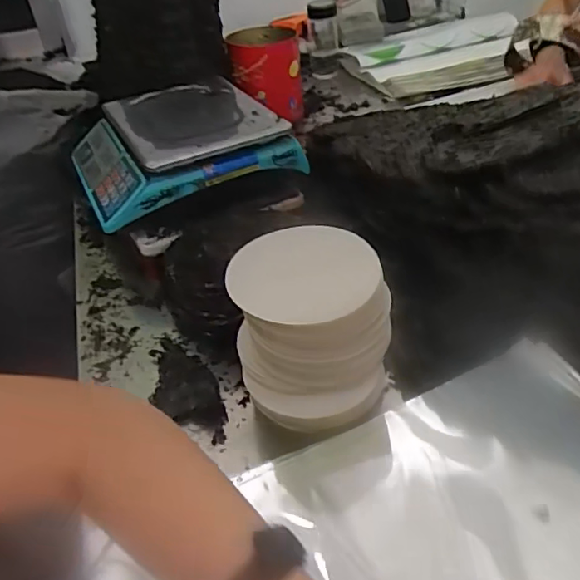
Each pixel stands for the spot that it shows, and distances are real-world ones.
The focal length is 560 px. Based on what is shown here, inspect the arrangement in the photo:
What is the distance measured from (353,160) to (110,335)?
441mm

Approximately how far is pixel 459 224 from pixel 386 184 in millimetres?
113

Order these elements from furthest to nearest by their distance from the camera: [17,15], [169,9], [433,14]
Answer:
[433,14] → [17,15] → [169,9]

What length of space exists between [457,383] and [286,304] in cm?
23.1

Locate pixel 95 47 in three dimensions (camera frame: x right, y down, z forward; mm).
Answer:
(-483, -603, 1388)

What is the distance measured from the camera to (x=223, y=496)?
32.7 centimetres

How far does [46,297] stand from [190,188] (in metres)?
0.70

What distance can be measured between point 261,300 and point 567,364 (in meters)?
0.34

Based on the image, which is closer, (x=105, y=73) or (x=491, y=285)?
(x=491, y=285)

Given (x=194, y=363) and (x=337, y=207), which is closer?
(x=194, y=363)

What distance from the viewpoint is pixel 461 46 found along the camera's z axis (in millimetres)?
1491

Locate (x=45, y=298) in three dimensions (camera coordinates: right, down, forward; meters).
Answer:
(-0.591, 0.021, 1.348)

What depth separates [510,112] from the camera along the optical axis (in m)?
0.65

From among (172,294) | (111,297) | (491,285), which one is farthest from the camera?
(111,297)

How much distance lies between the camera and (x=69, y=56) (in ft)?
4.98

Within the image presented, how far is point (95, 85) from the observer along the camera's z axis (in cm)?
149.4

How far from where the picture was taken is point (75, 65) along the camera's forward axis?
1.51 meters

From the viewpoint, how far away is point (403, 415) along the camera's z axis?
58.4 centimetres

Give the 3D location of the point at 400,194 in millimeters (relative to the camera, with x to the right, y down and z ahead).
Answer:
(145, -126, 730)

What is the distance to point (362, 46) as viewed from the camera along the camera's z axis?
1583 mm

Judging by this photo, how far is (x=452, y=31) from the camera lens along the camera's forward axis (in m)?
1.52

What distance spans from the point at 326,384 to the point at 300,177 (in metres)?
0.45

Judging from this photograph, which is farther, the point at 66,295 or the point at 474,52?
the point at 474,52
